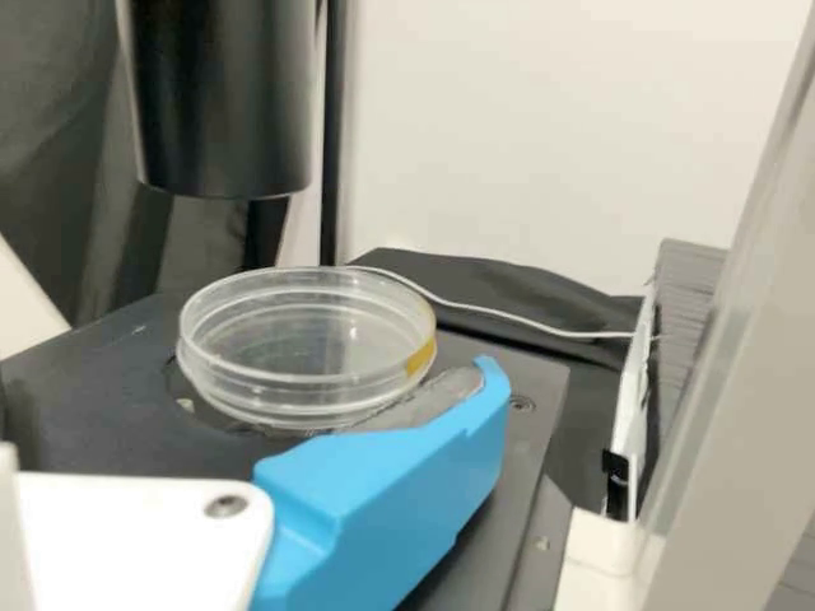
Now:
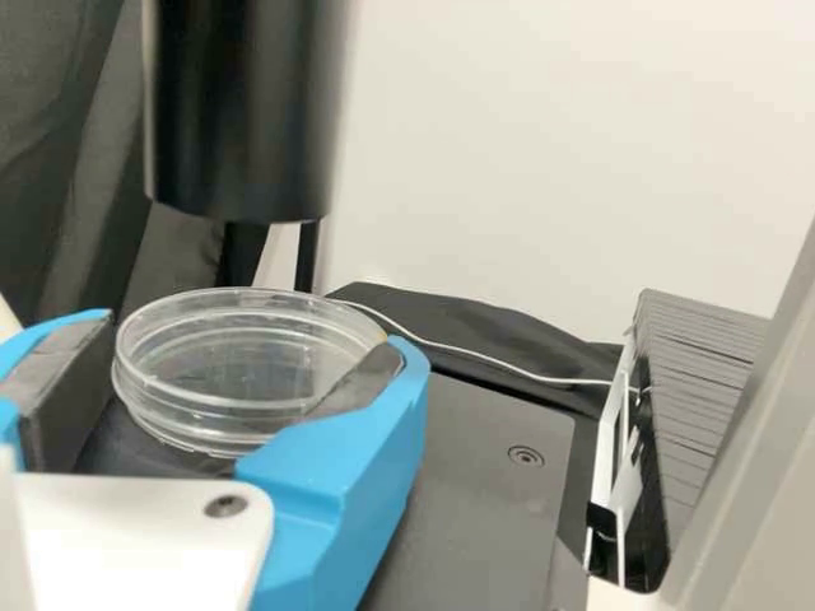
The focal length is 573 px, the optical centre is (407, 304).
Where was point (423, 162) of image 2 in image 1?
[425, 235]
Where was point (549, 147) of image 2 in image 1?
[542, 213]
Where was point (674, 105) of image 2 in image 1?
[655, 167]
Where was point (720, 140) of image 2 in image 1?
[703, 196]
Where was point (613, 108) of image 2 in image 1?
[598, 174]
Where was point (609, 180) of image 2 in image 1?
[602, 240]
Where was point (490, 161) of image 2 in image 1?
[488, 230]
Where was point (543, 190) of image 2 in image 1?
[540, 253]
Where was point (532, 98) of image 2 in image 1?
[522, 171]
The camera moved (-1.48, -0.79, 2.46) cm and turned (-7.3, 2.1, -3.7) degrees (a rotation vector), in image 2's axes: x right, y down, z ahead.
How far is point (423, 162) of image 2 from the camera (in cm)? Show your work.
Same point in image 1: (425, 235)
Lens distortion: small
With the camera's turn undone = (425, 235) rotated by (7.3, -2.1, 3.7) degrees = (411, 160)
Disparity in x = 411 − 423 = -12 px
Pixels from centre = 411 − 407 = 4 px
Depth = (focal length × move right − pixels from centre × move ahead) ÷ disparity = (573 × (-1.48) − 4 × 2.46) ÷ (-12) = (-848.04 − 9.84) ÷ (-12) = -857.88 ÷ (-12) = 71.5 cm
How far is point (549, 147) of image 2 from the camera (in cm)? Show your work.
Same point in image 1: (542, 213)
Lens distortion: small
With the camera's turn undone = (542, 213) rotated by (7.3, -2.1, 3.7) degrees = (532, 146)
Disparity in x = 532 − 549 = -17 px
Pixels from centre = 532 − 407 = 125 px
Depth = (focal length × move right − pixels from centre × move ahead) ÷ disparity = (573 × (-1.48) − 125 × 2.46) ÷ (-17) = (-848.04 − 307.5) ÷ (-17) = -1155.54 ÷ (-17) = 68.0 cm
